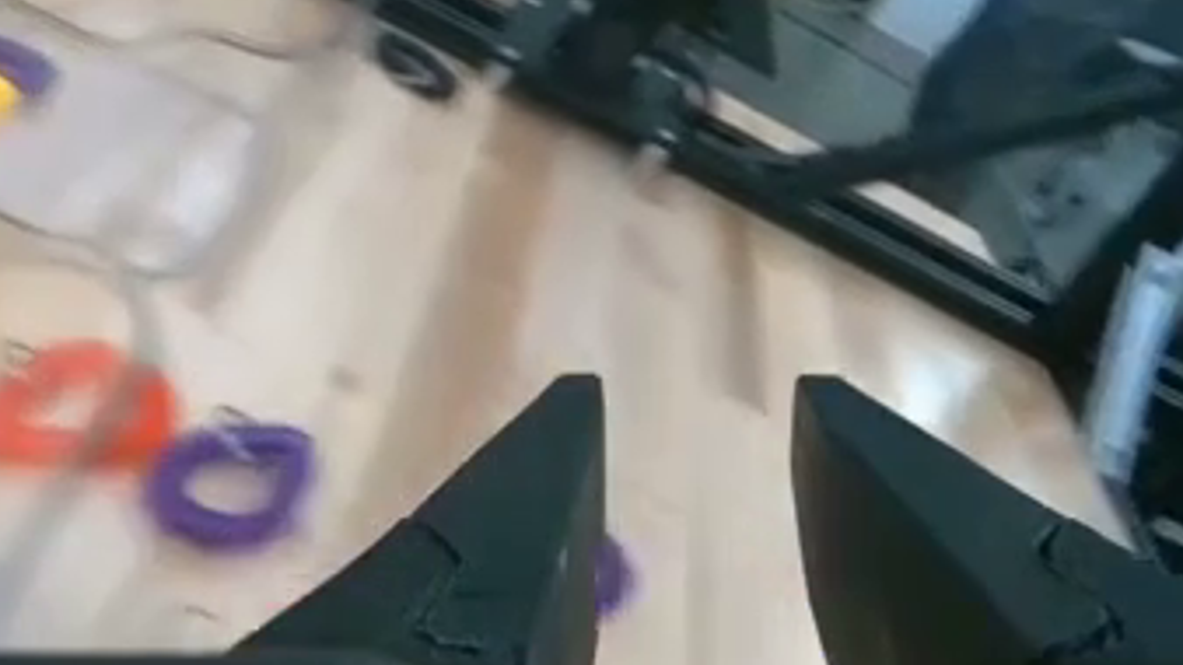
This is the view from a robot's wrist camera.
the red-orange keychain seen at (78,365) observed depth ... 13.8 inches
distance camera to the purple keychain seen at (271,449) ... 14.2 inches
the purple keychain seen at (271,449) est. width ... 1.7 inches
